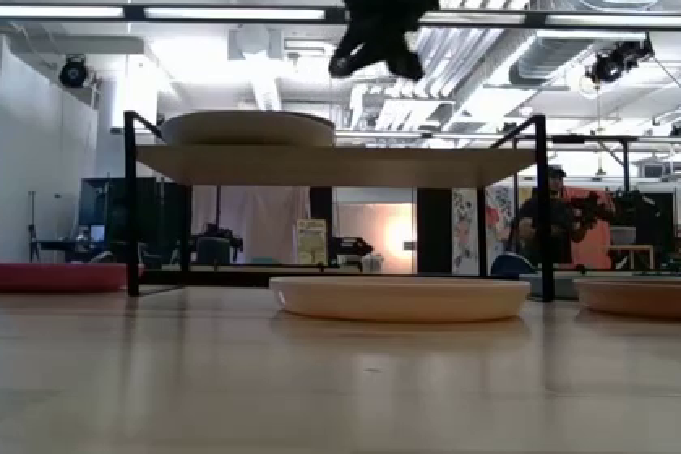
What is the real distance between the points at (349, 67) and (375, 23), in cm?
5.8
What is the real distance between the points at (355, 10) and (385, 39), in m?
0.052
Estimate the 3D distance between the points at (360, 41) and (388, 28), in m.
0.059
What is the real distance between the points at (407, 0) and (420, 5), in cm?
2.5
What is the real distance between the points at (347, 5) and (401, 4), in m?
0.093
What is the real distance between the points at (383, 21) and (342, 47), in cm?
5.4
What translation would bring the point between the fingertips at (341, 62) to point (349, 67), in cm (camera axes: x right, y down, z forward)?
1.0, 0.5, 0.4
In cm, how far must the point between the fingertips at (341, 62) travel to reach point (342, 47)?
1.7
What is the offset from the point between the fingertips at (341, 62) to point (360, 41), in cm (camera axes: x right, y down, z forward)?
2.2, -2.0, -1.6
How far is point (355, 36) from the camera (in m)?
0.612
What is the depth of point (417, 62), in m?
0.666
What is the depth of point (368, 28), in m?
0.604
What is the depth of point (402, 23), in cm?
65.4
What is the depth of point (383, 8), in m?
0.597
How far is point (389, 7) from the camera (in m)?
0.610
